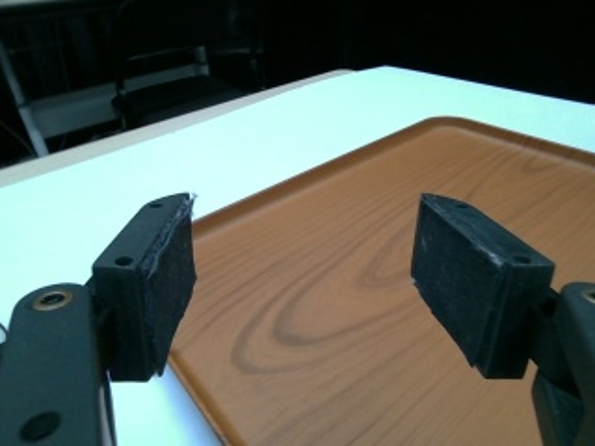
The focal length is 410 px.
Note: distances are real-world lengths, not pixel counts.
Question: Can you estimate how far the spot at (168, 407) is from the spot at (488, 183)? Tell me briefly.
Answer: approx 0.300m

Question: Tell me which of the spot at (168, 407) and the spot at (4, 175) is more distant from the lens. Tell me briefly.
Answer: The farther one is the spot at (4, 175).

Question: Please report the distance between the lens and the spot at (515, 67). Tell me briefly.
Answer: It's 1.148m away.

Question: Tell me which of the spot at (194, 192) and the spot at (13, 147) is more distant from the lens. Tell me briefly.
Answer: I'd go with the spot at (13, 147).

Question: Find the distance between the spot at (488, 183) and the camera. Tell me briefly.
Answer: It's roughly 0.348m from the lens.

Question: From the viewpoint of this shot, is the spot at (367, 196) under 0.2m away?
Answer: No

